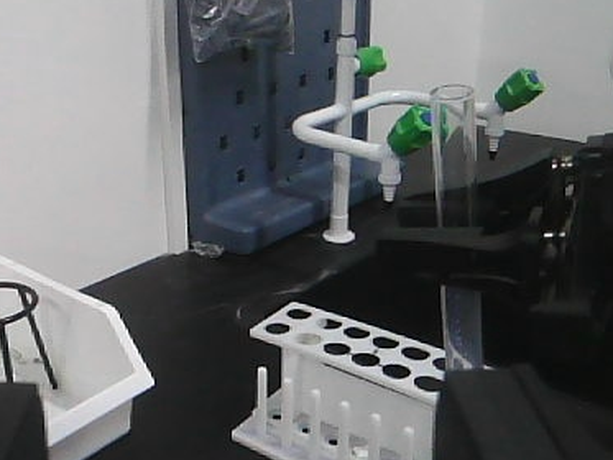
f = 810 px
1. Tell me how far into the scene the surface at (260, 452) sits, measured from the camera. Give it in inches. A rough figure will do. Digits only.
28
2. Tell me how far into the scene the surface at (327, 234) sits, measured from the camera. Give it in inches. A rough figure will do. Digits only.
45
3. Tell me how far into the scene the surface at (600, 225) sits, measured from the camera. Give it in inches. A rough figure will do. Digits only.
14
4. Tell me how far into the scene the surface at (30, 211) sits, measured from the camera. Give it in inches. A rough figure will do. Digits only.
36
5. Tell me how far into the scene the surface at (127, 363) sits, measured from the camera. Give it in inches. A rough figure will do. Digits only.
28
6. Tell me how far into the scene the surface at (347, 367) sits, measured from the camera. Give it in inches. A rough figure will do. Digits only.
26
